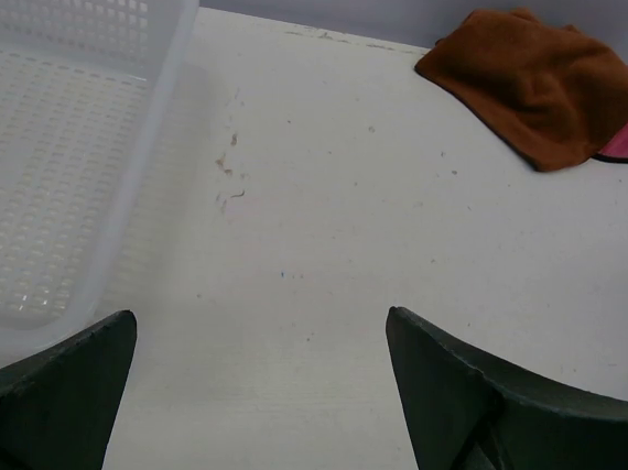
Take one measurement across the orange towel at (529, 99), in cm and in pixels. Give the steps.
True span ≈ 16.1 cm
Edges: (500, 136), (584, 34)
Span in pixels = √((584 - 500)² + (136 - 34)²) = 132 px
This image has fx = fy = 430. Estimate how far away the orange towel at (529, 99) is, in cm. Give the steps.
Depth = focal length × true span / span in pixels = 430 × 16.1 / 132 = 52.4 cm
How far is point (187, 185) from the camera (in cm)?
41.1
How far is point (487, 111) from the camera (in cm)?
54.5
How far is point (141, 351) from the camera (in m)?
0.34
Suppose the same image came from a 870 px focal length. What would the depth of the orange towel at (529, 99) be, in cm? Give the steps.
Depth = focal length × true span / span in pixels = 870 × 16.1 / 132 = 106.1 cm
